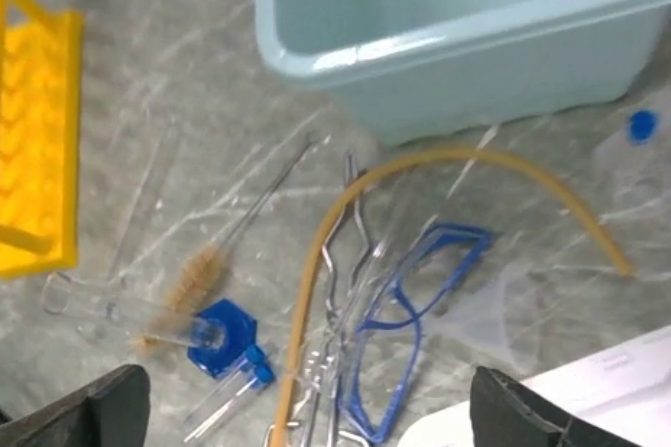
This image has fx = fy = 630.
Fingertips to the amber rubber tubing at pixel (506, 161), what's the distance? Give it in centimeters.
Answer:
30.0 centimeters.
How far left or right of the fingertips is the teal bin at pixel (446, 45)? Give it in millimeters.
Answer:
56 millimeters to the right.
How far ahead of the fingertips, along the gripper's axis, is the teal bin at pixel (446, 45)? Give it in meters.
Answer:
0.189 meters.
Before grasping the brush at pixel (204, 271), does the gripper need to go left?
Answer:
Yep.
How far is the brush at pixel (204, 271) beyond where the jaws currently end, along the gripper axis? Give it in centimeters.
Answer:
23.7 centimeters.
